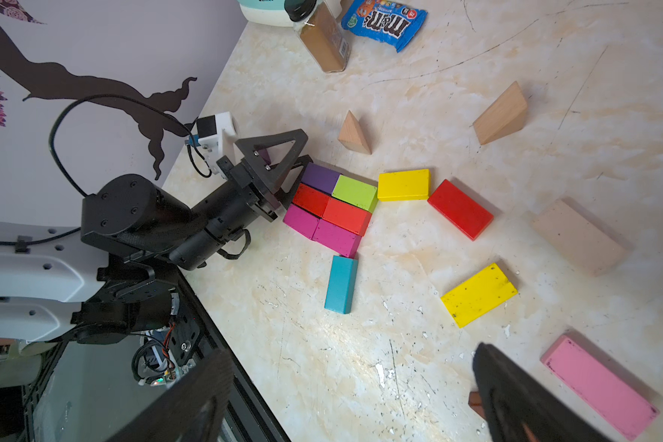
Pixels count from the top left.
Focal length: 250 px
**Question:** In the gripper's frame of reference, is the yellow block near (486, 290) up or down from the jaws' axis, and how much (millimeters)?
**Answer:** Down by 74mm.

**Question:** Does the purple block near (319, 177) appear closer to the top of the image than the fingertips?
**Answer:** Yes.

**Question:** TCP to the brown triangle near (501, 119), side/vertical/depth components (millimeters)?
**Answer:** Right by 150mm, up by 56mm, forward by 207mm.

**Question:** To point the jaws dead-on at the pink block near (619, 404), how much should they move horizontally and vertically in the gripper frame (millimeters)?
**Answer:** Right by 193mm, down by 108mm.

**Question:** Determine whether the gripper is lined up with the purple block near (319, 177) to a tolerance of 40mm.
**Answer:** No.

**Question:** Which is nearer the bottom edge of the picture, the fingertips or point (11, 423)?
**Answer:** Point (11, 423).

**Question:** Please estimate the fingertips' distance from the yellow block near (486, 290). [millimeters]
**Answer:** 189mm.

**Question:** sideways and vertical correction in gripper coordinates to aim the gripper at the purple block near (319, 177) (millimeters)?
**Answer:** Left by 48mm, down by 26mm.

